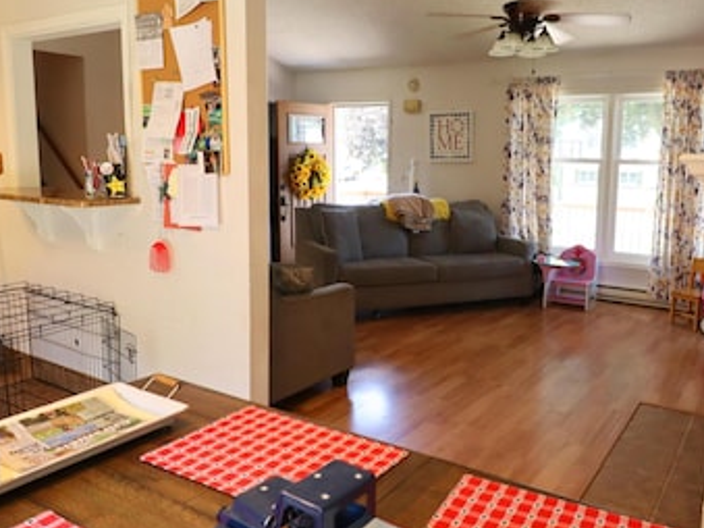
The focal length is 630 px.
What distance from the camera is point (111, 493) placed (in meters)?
1.11

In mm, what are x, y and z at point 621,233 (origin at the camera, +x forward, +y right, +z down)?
(5709, 2572, -287)

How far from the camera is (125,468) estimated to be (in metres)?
1.19

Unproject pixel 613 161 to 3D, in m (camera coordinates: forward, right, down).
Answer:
(5.62, 2.46, -0.97)

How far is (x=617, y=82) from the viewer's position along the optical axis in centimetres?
544

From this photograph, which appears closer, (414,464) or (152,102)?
(414,464)

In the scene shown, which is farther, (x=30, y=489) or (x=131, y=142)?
(x=131, y=142)

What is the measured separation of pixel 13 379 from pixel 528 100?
15.4ft

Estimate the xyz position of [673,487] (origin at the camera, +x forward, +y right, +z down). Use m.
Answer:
(2.45, 1.31, 0.90)

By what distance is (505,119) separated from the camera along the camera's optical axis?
6067mm

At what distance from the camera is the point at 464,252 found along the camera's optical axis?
19.2ft

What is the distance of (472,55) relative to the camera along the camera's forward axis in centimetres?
594

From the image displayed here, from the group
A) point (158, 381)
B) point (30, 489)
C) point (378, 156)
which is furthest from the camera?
point (378, 156)

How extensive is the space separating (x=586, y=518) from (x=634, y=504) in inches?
63.8

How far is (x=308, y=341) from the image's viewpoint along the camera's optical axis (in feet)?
10.9

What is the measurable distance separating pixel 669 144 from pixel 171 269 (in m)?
4.33

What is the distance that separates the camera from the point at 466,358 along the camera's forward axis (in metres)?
4.16

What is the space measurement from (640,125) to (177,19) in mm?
4416

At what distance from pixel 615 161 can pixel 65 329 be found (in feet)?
15.4

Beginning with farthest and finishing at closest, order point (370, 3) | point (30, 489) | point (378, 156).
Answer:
point (378, 156) > point (370, 3) > point (30, 489)

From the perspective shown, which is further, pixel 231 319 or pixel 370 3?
pixel 370 3

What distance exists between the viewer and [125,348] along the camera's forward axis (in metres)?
3.17

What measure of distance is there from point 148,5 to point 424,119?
4301mm
